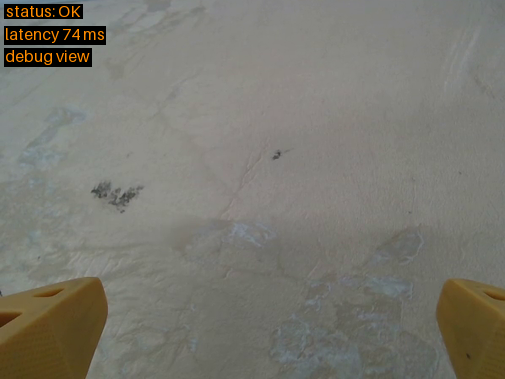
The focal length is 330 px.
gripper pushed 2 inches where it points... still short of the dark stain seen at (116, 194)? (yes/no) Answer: yes
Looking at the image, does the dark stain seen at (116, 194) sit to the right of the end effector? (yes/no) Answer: no
